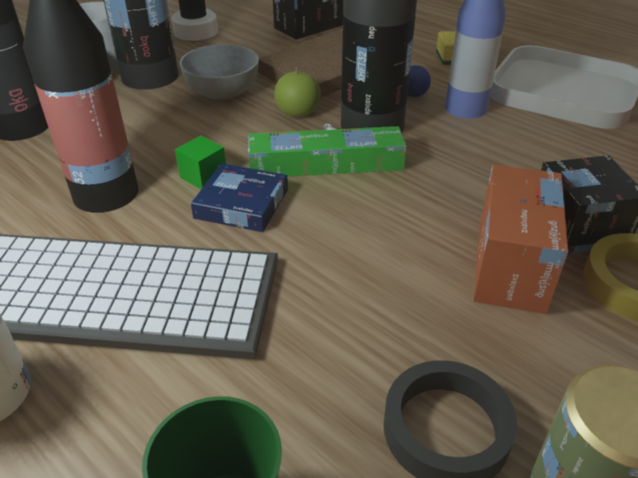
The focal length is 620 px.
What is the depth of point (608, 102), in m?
0.896
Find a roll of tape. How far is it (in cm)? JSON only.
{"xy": [464, 385], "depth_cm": 50.9}
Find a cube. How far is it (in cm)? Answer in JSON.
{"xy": [199, 160], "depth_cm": 71.3}
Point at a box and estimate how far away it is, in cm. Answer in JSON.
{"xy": [328, 151], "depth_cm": 74.1}
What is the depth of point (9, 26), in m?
0.749
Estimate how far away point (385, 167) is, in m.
0.763
